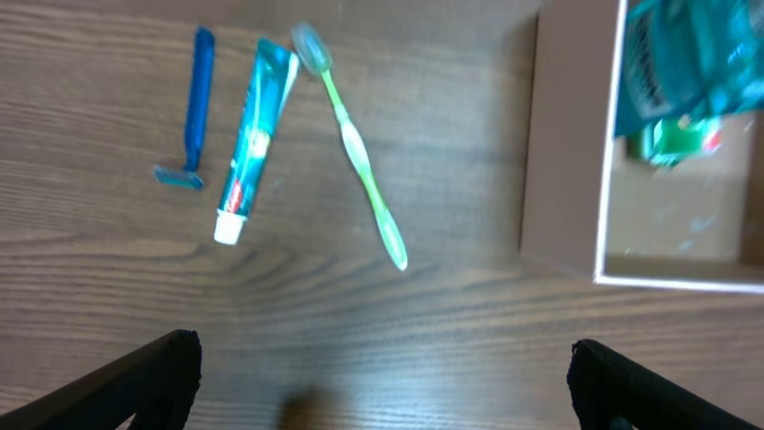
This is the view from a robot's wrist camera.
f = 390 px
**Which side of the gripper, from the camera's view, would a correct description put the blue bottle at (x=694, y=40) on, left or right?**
right

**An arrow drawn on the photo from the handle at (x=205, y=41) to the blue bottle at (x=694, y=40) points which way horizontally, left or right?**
right

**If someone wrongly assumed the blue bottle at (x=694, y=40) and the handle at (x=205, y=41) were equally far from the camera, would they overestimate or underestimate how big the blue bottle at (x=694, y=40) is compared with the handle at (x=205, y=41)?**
overestimate

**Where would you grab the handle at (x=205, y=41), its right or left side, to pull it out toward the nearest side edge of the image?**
left

